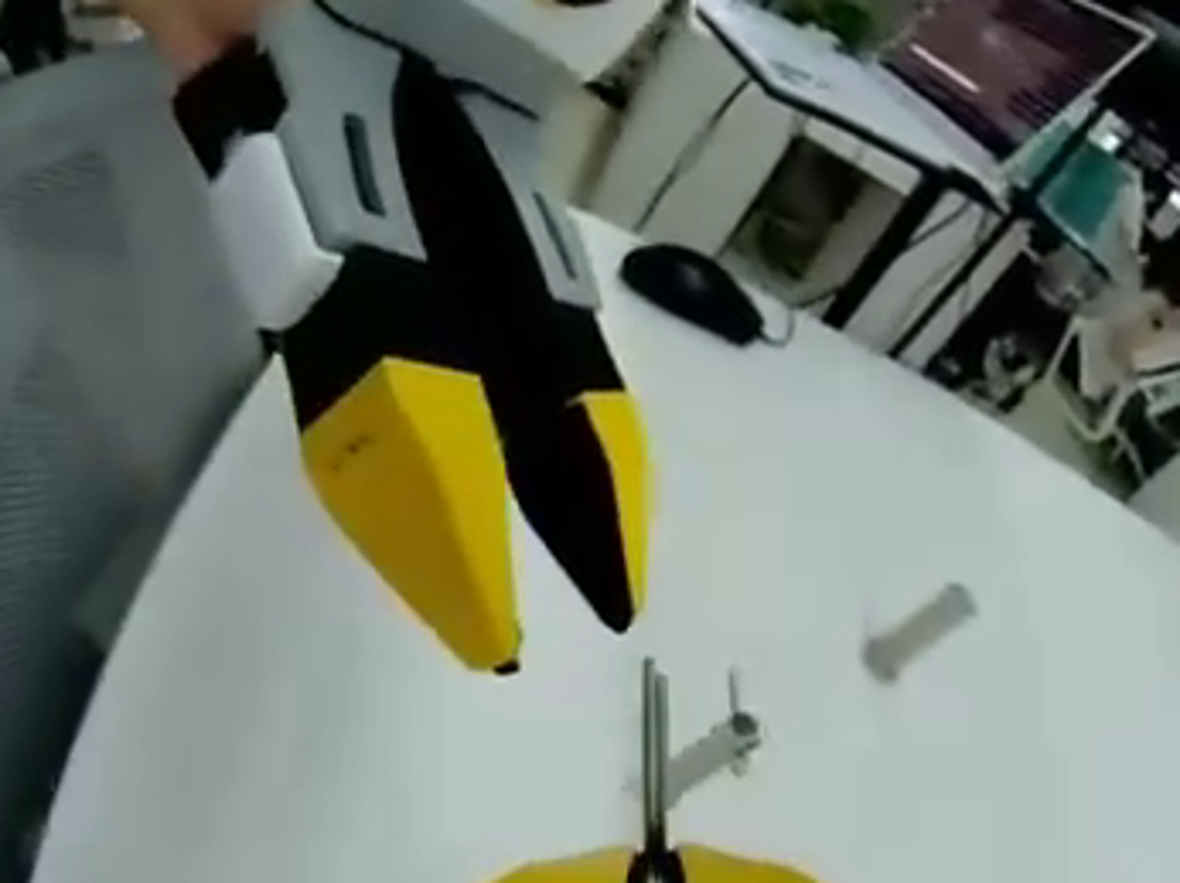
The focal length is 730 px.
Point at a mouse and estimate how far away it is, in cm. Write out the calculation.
Position in the image: (673, 277)
Endpoints: (627, 253), (762, 320)
Apparent span = √((762 - 627)² + (320 - 253)²) = 151 px
Actual span ≈ 10.6 cm
Depth = focal length × actual span / apparent span = 730 × 10.6 / 151 = 51.2 cm
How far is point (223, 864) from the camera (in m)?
0.18
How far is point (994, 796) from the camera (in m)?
0.34
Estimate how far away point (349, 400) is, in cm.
10.1
